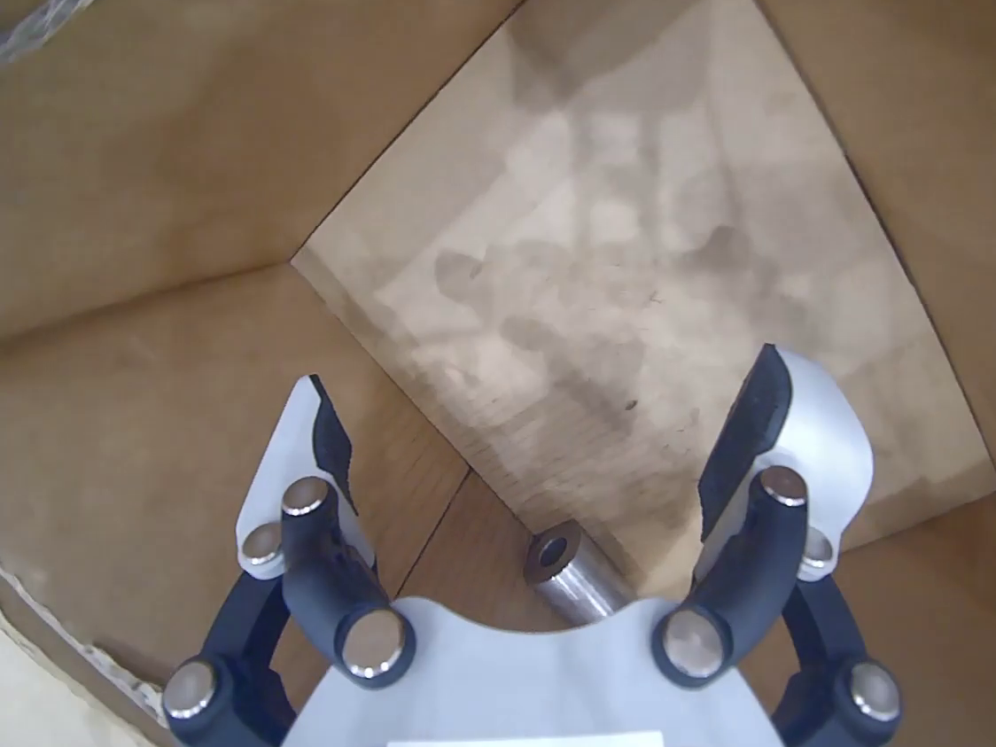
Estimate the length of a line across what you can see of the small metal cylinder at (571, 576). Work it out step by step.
Real size ≈ 3.6 cm
Opposite edges: (543, 599), (603, 552)
Apparent size = √((603 - 543)² + (599 - 552)²) = 76 px
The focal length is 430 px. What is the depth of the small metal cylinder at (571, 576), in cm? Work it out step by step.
Distance from the camera = focal length × real size / apparent size = 430 × 3.6 / 76 = 20.4 cm
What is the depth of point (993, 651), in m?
0.146
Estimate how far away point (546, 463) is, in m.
0.226
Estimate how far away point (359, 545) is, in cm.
8.5
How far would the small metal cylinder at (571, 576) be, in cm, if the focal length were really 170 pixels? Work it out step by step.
Distance from the camera = focal length × real size / apparent size = 170 × 3.6 / 76 = 8.1 cm
